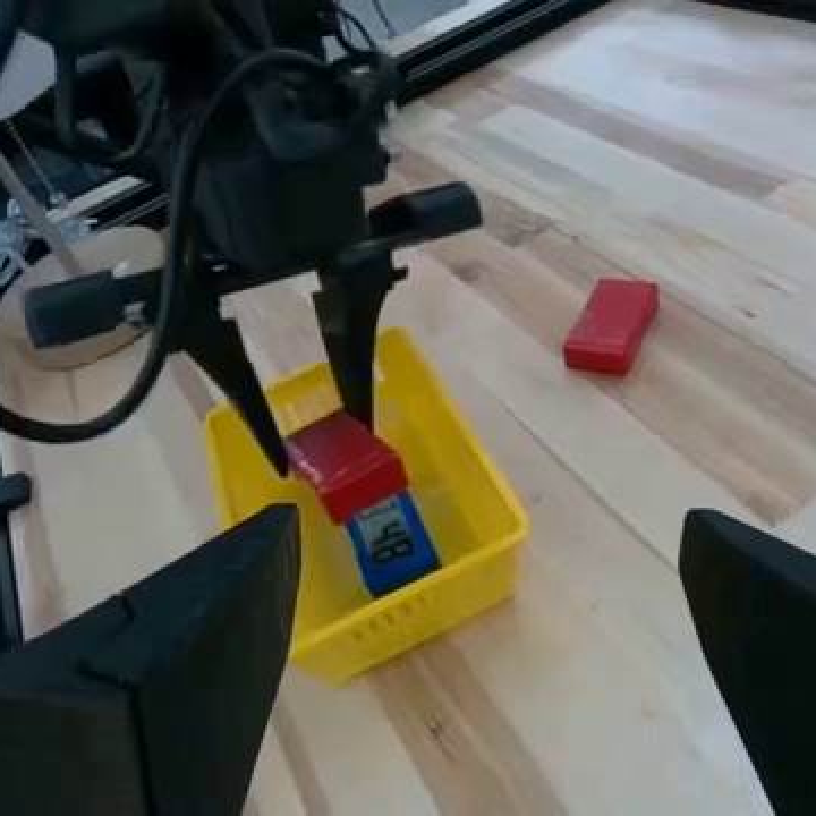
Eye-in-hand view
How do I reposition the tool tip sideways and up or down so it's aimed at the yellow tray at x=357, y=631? left by 0.036 m, down by 0.118 m
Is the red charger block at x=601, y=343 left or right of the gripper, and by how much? right by 0.085 m
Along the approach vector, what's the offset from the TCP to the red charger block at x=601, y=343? 0.287 m
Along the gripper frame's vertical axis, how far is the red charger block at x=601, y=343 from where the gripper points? down by 0.048 m
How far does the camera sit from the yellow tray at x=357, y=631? 0.277 m
